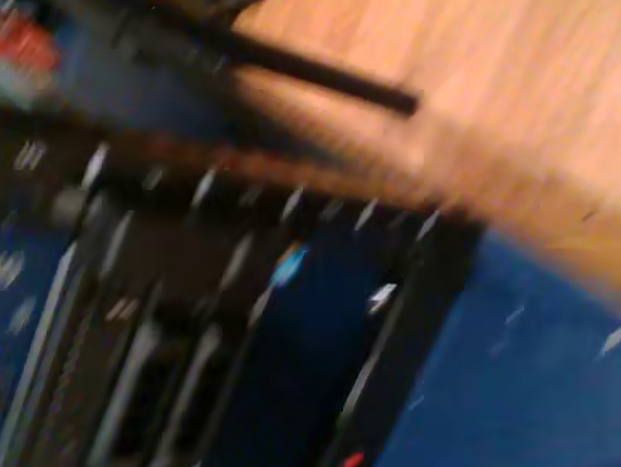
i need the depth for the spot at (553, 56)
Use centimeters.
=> about 70.6 centimeters
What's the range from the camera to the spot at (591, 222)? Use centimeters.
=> about 66.4 centimeters
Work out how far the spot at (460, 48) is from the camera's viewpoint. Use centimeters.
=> about 77.8 centimeters
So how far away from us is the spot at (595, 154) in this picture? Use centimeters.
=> about 67.0 centimeters
